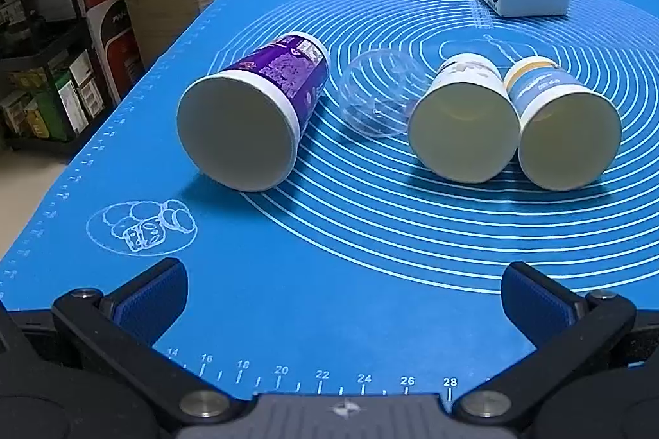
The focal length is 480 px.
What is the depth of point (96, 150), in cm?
35.8
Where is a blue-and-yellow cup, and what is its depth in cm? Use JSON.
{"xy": [565, 129], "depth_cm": 26.2}
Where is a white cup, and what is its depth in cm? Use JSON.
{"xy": [466, 122], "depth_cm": 27.8}
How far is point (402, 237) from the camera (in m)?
0.269
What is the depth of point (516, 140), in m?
0.274
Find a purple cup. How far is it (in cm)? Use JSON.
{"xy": [257, 116], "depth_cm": 27.5}
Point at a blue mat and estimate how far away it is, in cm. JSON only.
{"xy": [347, 244], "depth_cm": 26.8}
